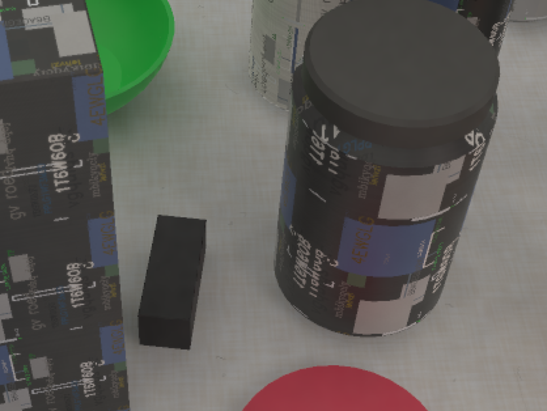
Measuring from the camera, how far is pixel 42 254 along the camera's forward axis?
0.354 m

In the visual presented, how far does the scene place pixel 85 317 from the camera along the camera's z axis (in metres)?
0.387

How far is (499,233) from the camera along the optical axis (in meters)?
0.541

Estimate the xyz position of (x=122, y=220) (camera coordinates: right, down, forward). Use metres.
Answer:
(-0.076, 0.008, 0.531)

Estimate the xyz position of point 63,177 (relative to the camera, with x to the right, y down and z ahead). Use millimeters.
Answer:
(-65, -9, 329)

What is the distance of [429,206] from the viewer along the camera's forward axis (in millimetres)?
421

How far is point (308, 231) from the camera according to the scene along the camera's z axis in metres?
0.450

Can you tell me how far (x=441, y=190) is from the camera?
0.416 meters

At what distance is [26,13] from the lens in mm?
314

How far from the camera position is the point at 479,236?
0.539m

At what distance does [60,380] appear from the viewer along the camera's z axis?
41.3 cm
